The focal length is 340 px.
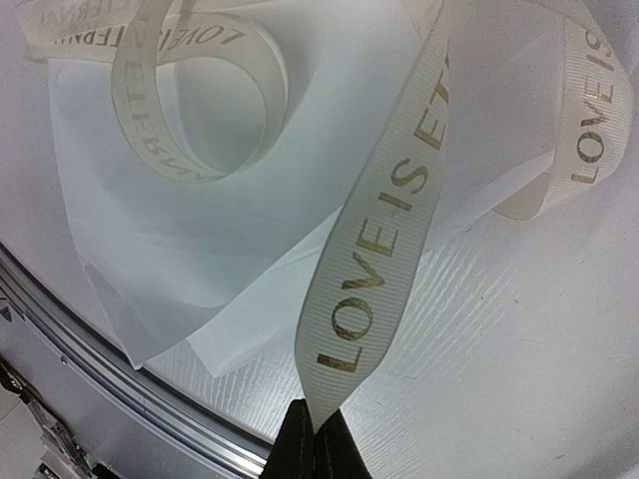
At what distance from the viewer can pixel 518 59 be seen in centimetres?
10.0

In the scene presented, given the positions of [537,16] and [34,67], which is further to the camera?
[34,67]

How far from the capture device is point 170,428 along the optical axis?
0.29 metres

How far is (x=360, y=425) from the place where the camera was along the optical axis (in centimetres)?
7.6

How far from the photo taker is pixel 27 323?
32.6 cm

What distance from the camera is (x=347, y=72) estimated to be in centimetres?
12.4

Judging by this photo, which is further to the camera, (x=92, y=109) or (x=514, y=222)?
(x=92, y=109)

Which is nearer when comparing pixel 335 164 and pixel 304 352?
pixel 304 352

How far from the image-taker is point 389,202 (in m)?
0.09

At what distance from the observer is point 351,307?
0.271ft

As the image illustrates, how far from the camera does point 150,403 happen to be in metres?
0.28

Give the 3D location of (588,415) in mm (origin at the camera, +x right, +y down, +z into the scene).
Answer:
(177, 113, 151)

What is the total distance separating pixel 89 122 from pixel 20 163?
12.9 centimetres

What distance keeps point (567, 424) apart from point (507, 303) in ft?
0.39

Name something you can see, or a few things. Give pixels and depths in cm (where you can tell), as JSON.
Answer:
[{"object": "ribbon", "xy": [383, 239]}, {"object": "metal rail", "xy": [120, 364], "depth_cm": 27.4}, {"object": "paper", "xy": [201, 248]}, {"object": "bench", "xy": [499, 348], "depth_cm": 15.3}]

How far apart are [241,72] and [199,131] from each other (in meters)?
0.04

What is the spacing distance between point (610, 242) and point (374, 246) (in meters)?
0.12

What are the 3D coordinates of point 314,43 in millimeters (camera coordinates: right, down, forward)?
(1, -78, 122)
